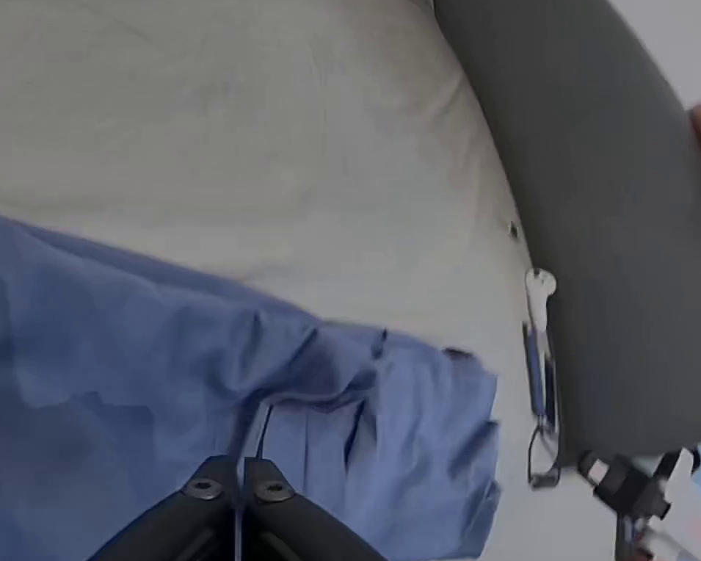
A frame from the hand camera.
(1) How far is the surface at (165, 268) from where the picture was taken?
Solution: about 19.3 cm
(2) Between the surface at (534, 246) and the surface at (14, 214), which is at greater depth?
Solution: the surface at (534, 246)
(3) If I'm looking through this camera, how far away is the surface at (288, 44)?
Solution: about 36.6 cm
(4) depth check: the surface at (219, 70) vs the surface at (327, 539), which is farther
Solution: the surface at (219, 70)
(5) How long would a straight line from the surface at (327, 539) to the surface at (534, 246) be?
Solution: about 96.5 cm
(6) dist the surface at (219, 70) to the surface at (165, 268)?
Solution: about 17.1 cm
(7) Tell me how far into the scene the surface at (254, 159) sits, measured from the camera.
Solution: about 27.3 cm
